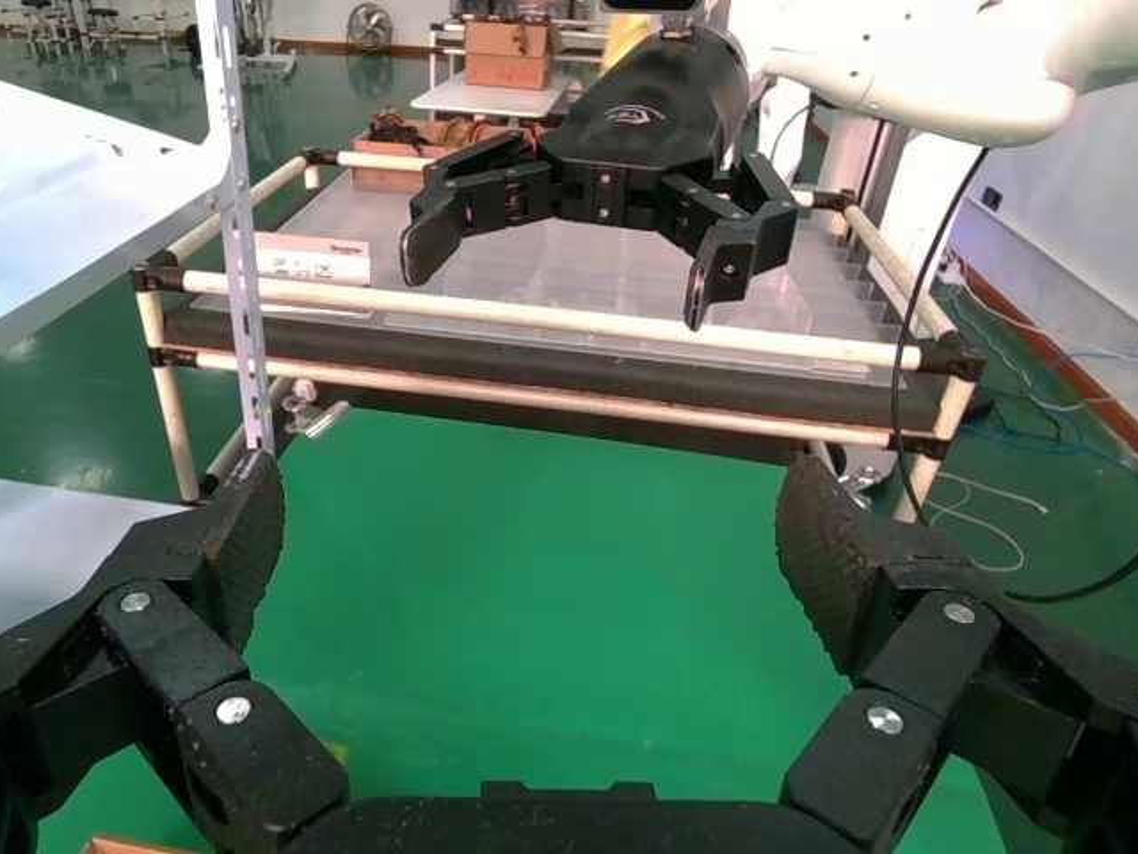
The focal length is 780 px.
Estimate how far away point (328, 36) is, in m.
5.017
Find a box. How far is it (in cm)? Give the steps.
Pixel: (514, 48)
Endpoints: (467, 52), (551, 57)
Span in pixels = sqrt((551 - 467)**2 + (57 - 52)**2) = 84 px
True span ~ 32.6 cm
Distance from the camera = focal length * true span / span in pixels = 780 * 32.6 / 84 = 302.7 cm
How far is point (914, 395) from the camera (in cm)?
95.8
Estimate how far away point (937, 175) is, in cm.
158.2
